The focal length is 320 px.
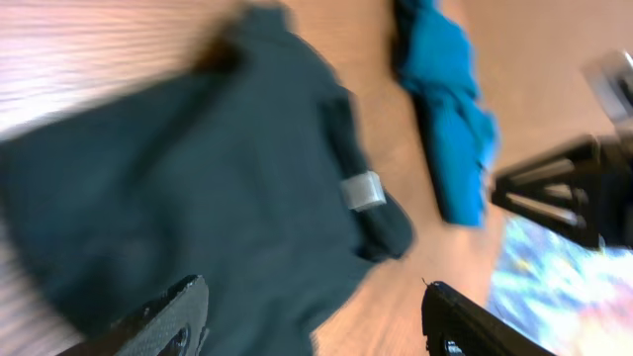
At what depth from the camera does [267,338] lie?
206mm

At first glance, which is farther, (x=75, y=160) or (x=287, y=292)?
(x=287, y=292)

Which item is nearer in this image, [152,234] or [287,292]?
[152,234]

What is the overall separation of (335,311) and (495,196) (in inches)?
6.38

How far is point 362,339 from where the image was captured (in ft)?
1.047

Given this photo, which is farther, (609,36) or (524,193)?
(609,36)

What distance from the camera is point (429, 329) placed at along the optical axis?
0.292 feet

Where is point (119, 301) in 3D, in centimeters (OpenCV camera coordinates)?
(-9.0, 5.6, 14.5)

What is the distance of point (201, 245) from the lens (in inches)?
6.77

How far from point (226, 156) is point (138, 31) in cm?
8.6

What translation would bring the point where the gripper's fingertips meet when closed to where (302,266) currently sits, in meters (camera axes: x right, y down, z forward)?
(-0.010, 0.029, 0.136)

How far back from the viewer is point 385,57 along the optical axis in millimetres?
426

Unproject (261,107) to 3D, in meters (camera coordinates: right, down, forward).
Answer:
(-0.036, -0.047, 0.210)

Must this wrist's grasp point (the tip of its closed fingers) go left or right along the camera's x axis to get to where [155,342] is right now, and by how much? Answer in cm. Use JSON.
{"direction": "left", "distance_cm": 3.3}

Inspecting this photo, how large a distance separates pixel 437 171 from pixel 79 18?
0.447m

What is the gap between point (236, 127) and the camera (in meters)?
0.194

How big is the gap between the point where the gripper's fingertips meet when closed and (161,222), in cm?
9.9

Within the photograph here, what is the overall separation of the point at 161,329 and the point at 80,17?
0.553 ft

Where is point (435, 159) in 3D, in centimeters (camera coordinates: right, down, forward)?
(17.5, -2.8, 47.5)

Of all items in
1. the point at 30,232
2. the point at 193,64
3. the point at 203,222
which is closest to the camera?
the point at 30,232

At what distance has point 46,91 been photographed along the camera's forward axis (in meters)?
0.146

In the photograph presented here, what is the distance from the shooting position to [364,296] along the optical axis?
0.330 m

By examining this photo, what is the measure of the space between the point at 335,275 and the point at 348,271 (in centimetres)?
1.7

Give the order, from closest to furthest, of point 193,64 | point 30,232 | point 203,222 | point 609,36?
point 30,232 < point 203,222 < point 193,64 < point 609,36

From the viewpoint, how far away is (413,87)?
0.450 meters

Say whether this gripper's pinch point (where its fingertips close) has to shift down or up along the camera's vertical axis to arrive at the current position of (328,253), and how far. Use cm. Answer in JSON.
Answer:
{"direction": "down", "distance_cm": 2.5}

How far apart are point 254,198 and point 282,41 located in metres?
0.119
